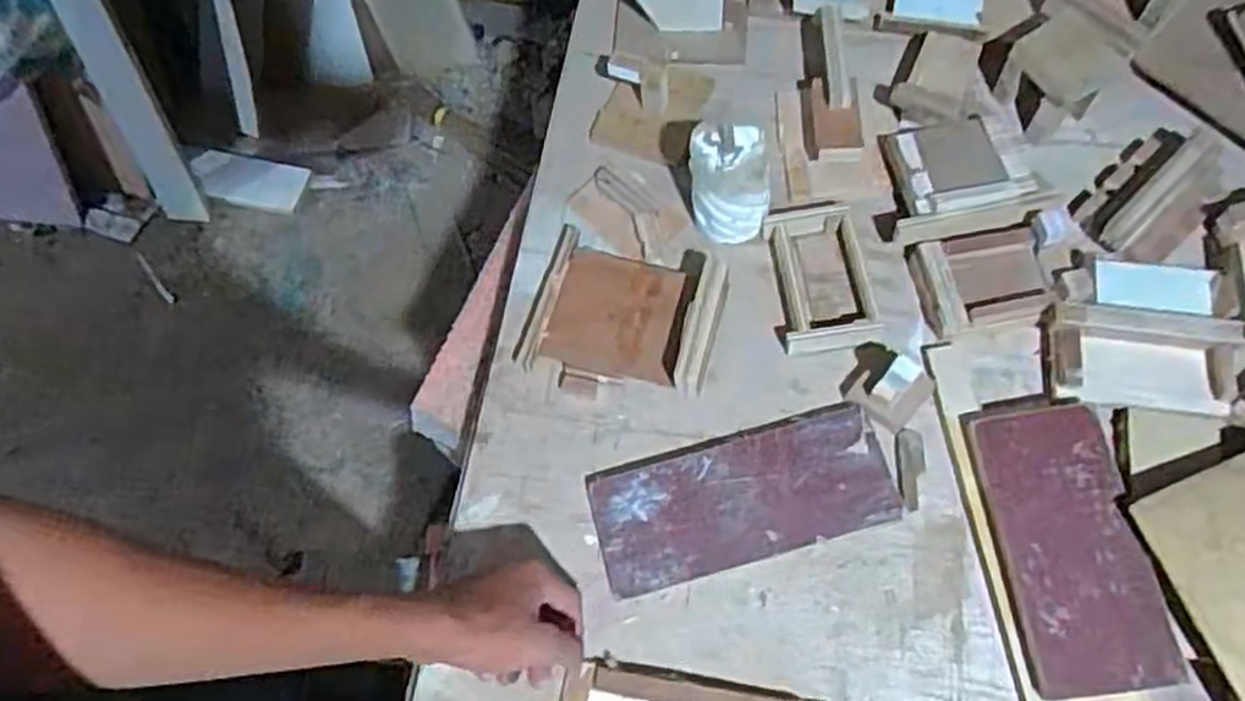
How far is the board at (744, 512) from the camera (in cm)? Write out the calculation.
Edge pixels: (598, 540), (885, 457)
True size ≈ 22.4 cm
Apparent size = √((885 - 598)² + (540 - 457)²) = 299 px
Focal length ≈ 870 px
Depth = focal length · true size / apparent size = 870 · 22.4 / 299 = 65.2 cm
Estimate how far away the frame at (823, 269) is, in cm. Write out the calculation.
Edge pixels: (812, 204), (831, 350)
True size ≈ 12.2 cm
Apparent size = √((831 - 812)² + (350 - 204)²) = 147 px
Depth = focal length · true size / apparent size = 870 · 12.2 / 147 = 72.2 cm
